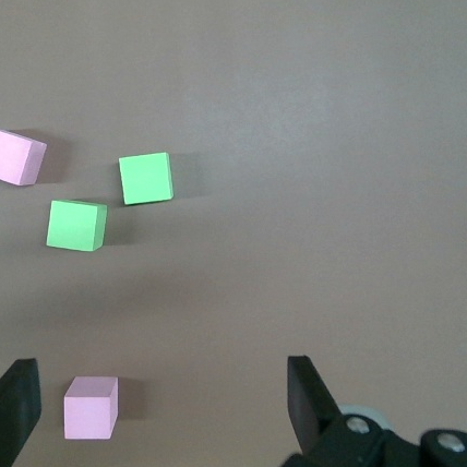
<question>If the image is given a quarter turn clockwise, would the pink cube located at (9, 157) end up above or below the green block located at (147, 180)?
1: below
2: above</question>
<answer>2</answer>
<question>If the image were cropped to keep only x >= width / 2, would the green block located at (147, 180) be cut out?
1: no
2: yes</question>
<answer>2</answer>
